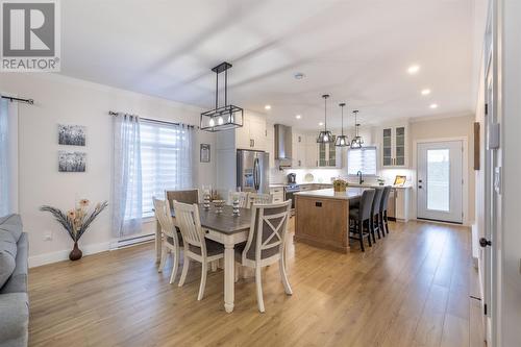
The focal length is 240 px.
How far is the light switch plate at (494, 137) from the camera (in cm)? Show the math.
Edge pixels: (493, 123), (493, 149)
Physical size ≈ 13.8 cm
Apparent size = 149 - 123 = 26 px
Distance from the camera = focal length · physical size / apparent size = 240 · 13.8 / 26 = 127.4 cm
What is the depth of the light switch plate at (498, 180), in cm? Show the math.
Edge pixels: (498, 166), (497, 194)
Physical size ≈ 14.3 cm
Apparent size = √((498 - 497)² + (194 - 166)²) = 28 px
Distance from the camera = focal length · physical size / apparent size = 240 · 14.3 / 28 = 122.6 cm
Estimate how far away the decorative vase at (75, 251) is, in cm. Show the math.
Edge pixels: (75, 241), (75, 260)
Physical size ≈ 28.1 cm
Apparent size = 260 - 241 = 19 px
Distance from the camera = focal length · physical size / apparent size = 240 · 28.1 / 19 = 354.9 cm
